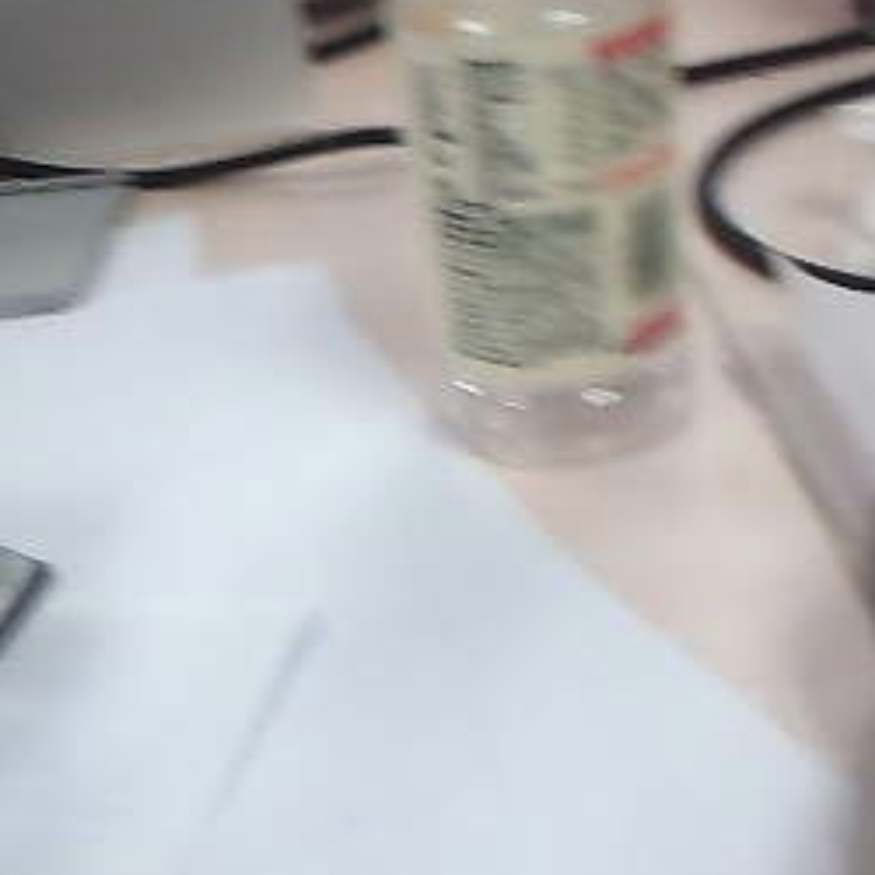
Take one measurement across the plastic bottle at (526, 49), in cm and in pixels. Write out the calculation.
Real size: about 6.0 cm
Edge pixels: (394, 52), (670, 46)
Apparent size = sqrt((670 - 394)^2 + (52 - 46)^2) = 276 px
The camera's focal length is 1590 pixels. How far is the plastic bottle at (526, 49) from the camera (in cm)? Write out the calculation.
Depth = focal length * real size / apparent size = 1590 * 6.0 / 276 = 34.6 cm
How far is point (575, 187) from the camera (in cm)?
34.9
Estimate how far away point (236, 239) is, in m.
0.523
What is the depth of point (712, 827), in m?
0.285
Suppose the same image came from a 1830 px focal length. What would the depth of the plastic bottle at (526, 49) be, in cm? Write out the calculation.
Depth = focal length * real size / apparent size = 1830 * 6.0 / 276 = 39.8 cm
